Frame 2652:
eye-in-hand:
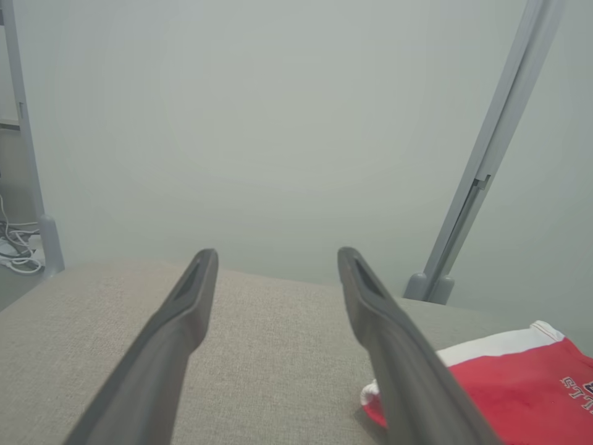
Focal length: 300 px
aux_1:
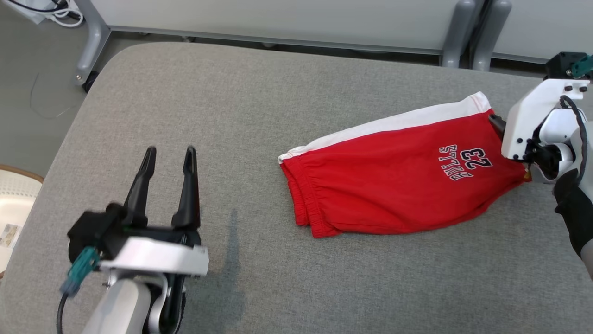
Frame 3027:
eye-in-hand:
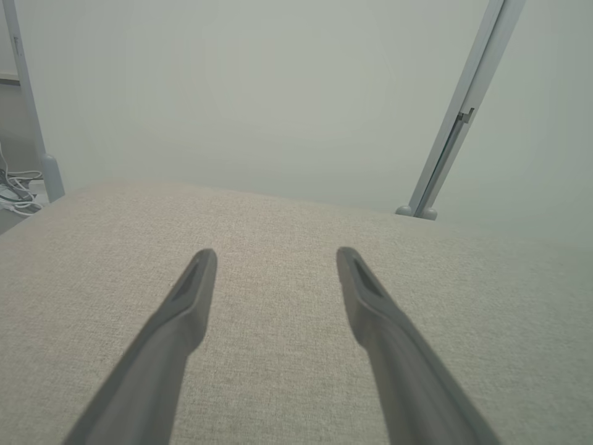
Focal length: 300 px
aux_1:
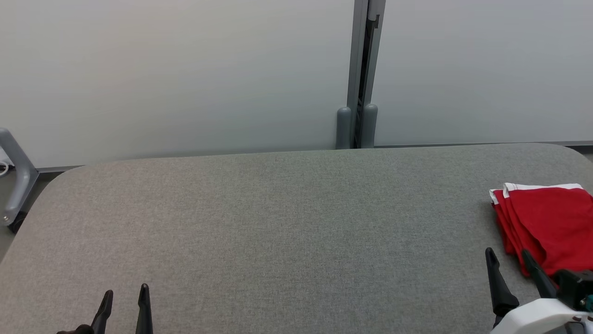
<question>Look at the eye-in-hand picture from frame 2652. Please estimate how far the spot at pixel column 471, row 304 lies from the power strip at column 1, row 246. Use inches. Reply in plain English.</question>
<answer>My estimate is 56.9 in.</answer>
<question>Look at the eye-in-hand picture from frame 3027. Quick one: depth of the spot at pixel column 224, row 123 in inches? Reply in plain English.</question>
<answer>It's about 27.5 in away.</answer>
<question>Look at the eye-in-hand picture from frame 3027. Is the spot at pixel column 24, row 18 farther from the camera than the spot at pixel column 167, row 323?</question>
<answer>Yes</answer>
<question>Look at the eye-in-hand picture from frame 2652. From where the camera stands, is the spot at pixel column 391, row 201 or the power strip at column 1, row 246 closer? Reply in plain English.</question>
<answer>That's the spot at pixel column 391, row 201.</answer>
